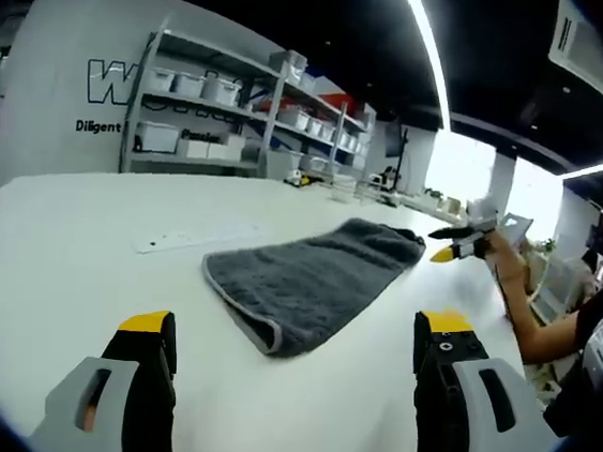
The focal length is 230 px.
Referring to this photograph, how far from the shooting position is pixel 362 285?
1.151 feet

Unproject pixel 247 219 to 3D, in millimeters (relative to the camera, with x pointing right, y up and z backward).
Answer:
(-130, 16, -541)

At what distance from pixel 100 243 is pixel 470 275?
862mm

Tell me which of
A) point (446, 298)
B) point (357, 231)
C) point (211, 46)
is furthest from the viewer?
point (211, 46)

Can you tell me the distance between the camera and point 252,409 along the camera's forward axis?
0.417ft

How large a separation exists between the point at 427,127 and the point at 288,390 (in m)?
7.03

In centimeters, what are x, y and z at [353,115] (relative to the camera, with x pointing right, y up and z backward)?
(125.6, 259.0, -480.2)

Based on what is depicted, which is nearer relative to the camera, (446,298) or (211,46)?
(446,298)

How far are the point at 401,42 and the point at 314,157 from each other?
2.28m

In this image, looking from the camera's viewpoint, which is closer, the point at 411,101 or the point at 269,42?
the point at 269,42

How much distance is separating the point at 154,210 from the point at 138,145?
186.5 cm

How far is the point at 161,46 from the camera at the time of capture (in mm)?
1387

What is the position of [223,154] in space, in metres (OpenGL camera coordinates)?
(-0.853, 0.775, -2.298)

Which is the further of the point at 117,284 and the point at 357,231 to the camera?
the point at 357,231

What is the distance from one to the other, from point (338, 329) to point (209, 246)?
0.24 metres

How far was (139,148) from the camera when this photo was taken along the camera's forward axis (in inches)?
64.81

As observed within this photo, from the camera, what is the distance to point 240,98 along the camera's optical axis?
263.5 cm

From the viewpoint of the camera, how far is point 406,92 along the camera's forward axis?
3826mm

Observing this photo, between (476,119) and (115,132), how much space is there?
672.8 centimetres

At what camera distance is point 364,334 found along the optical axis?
0.24m

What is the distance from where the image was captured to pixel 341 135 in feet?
12.41

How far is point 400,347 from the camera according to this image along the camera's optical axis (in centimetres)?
22.9

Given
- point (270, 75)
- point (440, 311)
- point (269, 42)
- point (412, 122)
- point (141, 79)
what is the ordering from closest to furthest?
1. point (440, 311)
2. point (141, 79)
3. point (270, 75)
4. point (269, 42)
5. point (412, 122)
